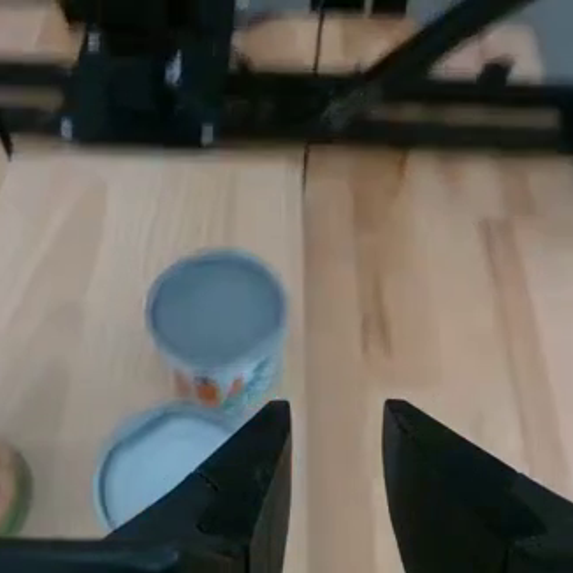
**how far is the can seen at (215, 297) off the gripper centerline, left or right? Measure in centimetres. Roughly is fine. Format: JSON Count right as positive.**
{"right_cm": -4}

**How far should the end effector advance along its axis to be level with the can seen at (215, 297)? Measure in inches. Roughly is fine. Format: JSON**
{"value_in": 6}

